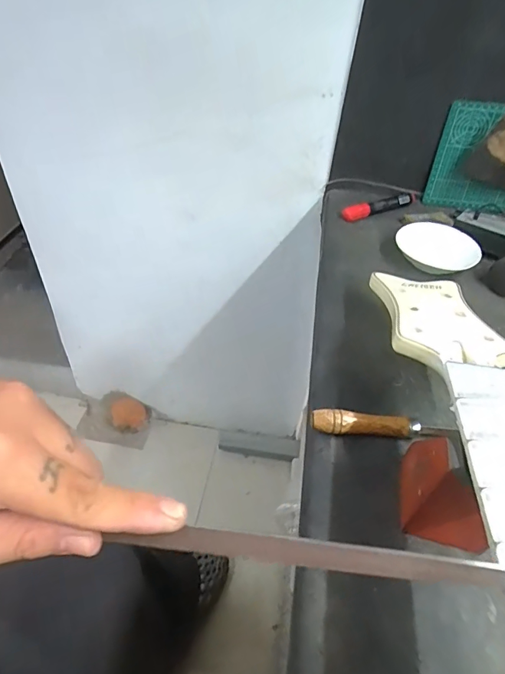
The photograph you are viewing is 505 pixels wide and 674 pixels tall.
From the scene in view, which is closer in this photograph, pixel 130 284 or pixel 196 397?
pixel 130 284

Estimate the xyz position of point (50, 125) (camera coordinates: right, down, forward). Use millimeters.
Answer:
(-414, -433, 886)

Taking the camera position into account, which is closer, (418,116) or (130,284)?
(418,116)

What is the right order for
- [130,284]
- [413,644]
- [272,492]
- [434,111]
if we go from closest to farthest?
[413,644]
[434,111]
[130,284]
[272,492]

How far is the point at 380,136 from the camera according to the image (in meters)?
0.65

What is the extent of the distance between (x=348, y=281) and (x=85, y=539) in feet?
1.32

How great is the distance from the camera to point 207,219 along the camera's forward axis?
32.58 inches

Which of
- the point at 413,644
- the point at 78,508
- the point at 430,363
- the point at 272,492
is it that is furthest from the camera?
the point at 272,492

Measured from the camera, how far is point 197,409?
3.949 ft

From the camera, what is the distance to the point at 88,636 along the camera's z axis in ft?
1.33

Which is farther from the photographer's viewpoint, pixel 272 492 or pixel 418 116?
pixel 272 492

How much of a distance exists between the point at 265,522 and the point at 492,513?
94.3cm

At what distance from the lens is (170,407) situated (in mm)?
1218

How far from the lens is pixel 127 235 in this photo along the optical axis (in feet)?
2.95

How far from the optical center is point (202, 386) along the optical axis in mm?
1154

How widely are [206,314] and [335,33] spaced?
593mm

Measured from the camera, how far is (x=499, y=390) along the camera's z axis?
0.30 metres

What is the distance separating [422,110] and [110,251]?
0.66 metres

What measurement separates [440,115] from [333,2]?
0.21 meters

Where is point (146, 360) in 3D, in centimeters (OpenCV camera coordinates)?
(-27.5, 6.2, 112.2)

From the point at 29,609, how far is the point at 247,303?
66.2 cm

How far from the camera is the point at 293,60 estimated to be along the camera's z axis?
57.1 cm

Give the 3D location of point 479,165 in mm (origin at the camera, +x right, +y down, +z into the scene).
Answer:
(341, -257, 648)
